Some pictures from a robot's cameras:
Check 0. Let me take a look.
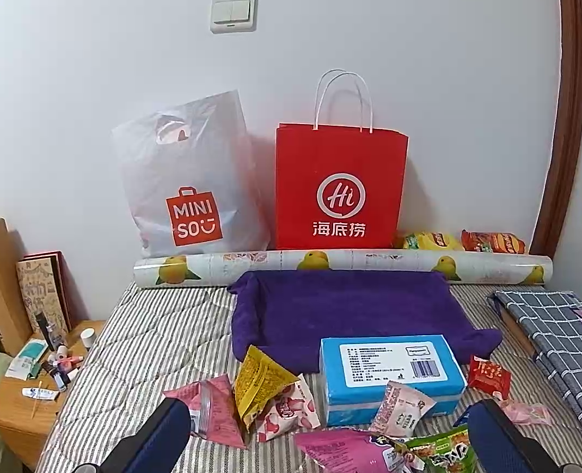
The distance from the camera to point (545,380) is 353 mm.
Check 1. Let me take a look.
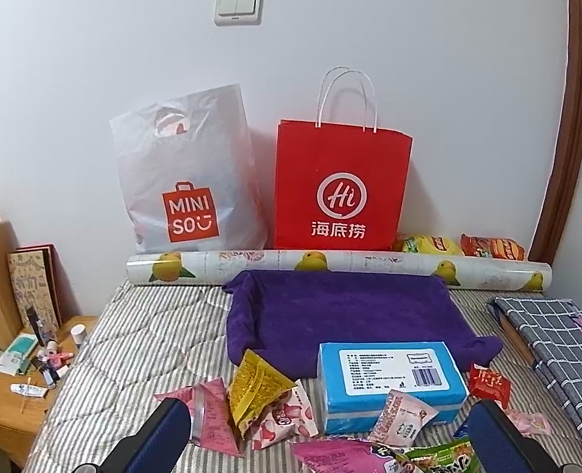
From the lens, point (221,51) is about 580 mm away.
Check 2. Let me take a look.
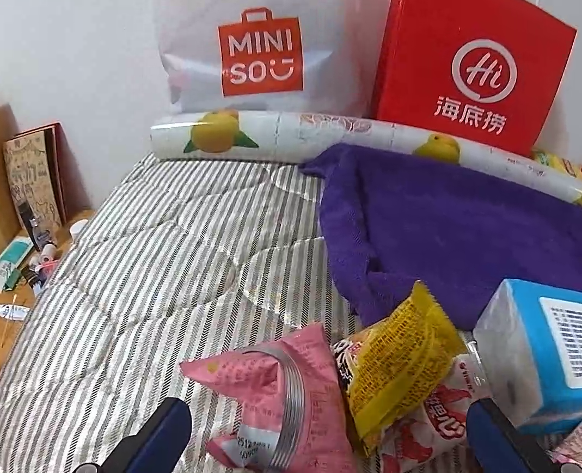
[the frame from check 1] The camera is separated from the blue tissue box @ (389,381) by 305 mm.
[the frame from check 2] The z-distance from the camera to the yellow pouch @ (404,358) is 133 mm.
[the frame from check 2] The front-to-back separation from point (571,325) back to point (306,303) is 84 mm.
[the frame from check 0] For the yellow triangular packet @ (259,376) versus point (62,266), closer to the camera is the yellow triangular packet @ (259,376).
